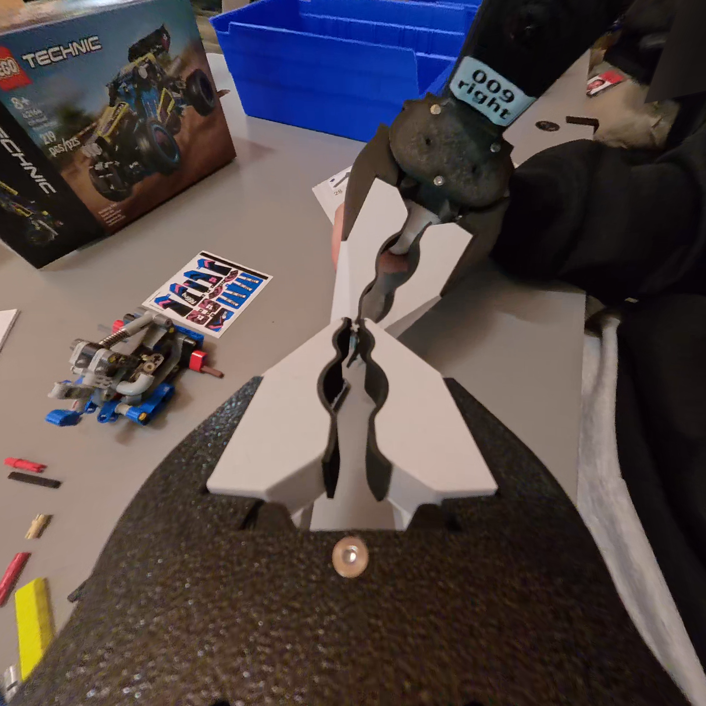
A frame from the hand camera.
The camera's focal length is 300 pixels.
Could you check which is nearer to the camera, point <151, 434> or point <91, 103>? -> point <151, 434>
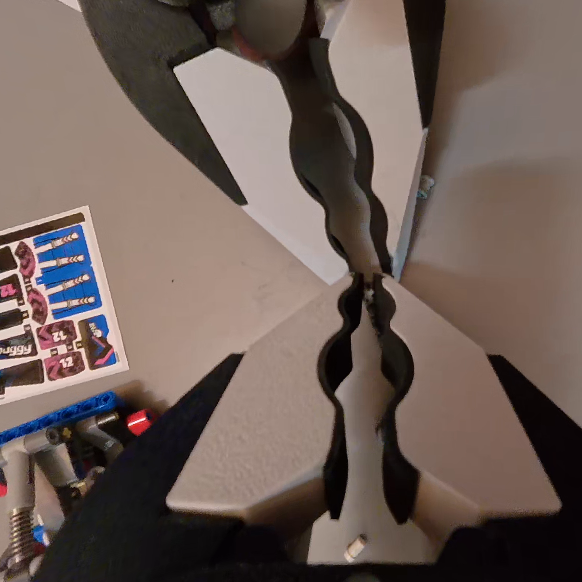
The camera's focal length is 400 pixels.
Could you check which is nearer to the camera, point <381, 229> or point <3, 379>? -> point <381, 229>
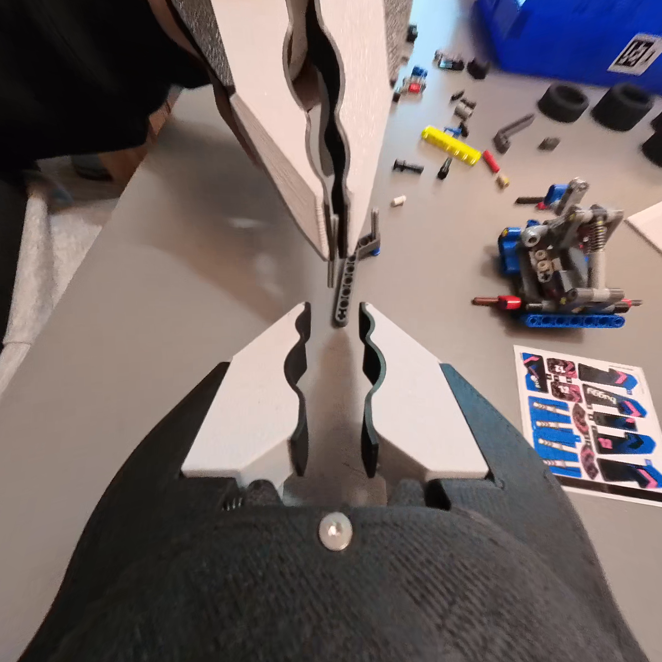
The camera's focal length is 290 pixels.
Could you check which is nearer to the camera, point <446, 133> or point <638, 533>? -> point <638, 533>
